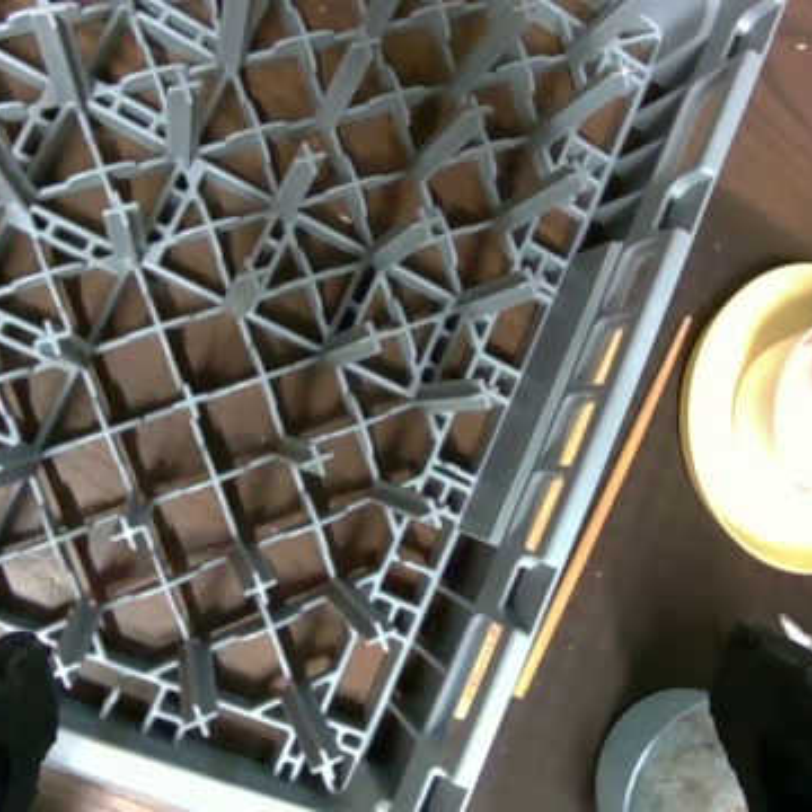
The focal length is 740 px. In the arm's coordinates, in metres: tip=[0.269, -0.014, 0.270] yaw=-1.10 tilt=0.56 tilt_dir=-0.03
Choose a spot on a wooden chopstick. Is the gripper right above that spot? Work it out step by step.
Wooden chopstick: pixel (664, 373)
Where the gripper would land: (210, 491)
Error right in the image ≈ 0.258 m
Error up in the image ≈ 0.065 m
Image right, in the arm's axes = (cos(yaw), sin(yaw)) = (cos(-1.10), sin(-1.10)) = (0.454, -0.891)
Image up, in the arm's axes = (-sin(yaw), cos(yaw)) = (0.891, 0.454)
Move = error right · image right + error up · image up = 0.258 · (0.454, -0.891) + 0.065 · (0.891, 0.454) = (0.175, -0.200) m
Target = tip + move = (0.269, -0.014) + (0.175, -0.200) = (0.444, -0.214) m
Length of the move = √(0.175² + (-0.200)²) = 0.266 m
Lined up (within 0.02 m)? 0.266 ≥ 0.02, so no
